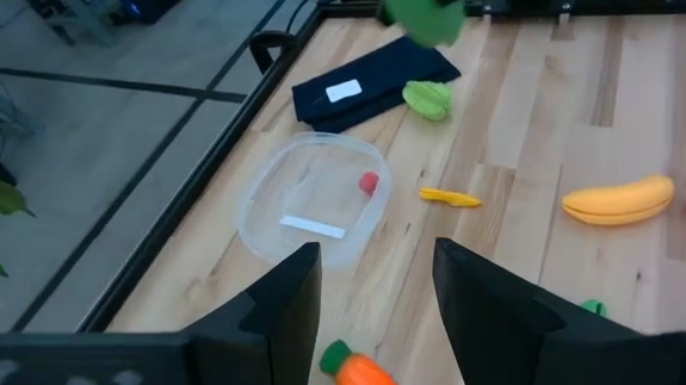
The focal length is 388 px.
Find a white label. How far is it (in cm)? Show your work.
Position in the image: (341, 91)
Edge pixels: (326, 96), (359, 85)
Span in the image = √((359 − 326)² + (96 − 85)²) = 35 px
Actual span ≈ 5.1 cm
Depth = focal length × actual span ÷ span in the image = 388 × 5.1 ÷ 35 = 56.5 cm
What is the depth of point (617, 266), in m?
0.35
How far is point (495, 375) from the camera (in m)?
0.07
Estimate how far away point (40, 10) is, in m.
3.35
